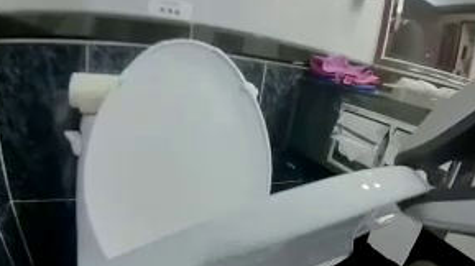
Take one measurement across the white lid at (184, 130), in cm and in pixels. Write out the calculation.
Real span ≈ 33.2 cm
Edge pixels: (82, 171), (256, 103)
Span in the image = √((256 − 82)² + (171 − 103)²) = 187 px
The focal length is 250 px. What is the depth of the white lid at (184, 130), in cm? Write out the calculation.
Distance = focal length × real span ÷ span in the image = 250 × 33.2 ÷ 187 = 44.4 cm
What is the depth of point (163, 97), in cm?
41.0
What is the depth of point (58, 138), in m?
0.528
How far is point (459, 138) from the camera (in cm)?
11.2
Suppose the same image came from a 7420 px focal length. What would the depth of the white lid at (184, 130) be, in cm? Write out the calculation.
Distance = focal length × real span ÷ span in the image = 7420 × 33.2 ÷ 187 = 1317.3 cm
